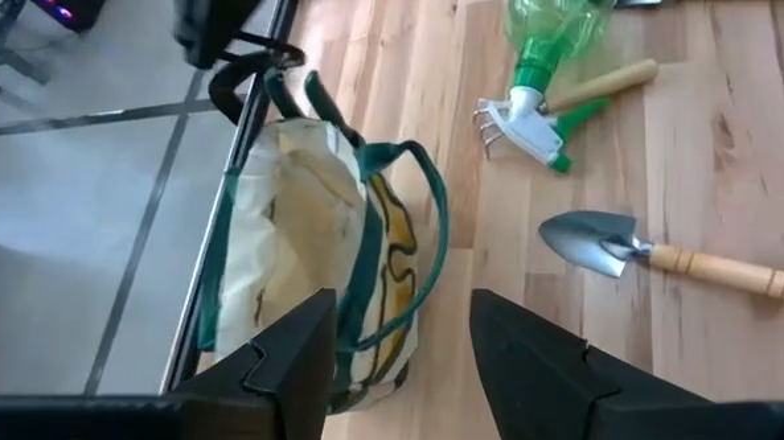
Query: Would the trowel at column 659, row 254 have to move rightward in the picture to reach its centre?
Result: no
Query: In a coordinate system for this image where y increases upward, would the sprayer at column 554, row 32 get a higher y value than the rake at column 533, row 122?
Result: yes
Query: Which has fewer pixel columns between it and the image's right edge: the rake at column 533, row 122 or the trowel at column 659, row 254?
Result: the trowel
